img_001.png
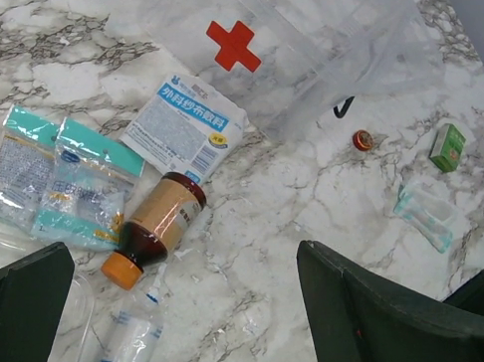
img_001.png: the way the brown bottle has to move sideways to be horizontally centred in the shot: right.
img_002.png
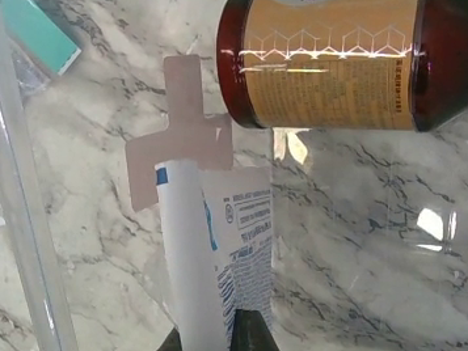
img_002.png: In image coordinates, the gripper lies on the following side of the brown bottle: left.
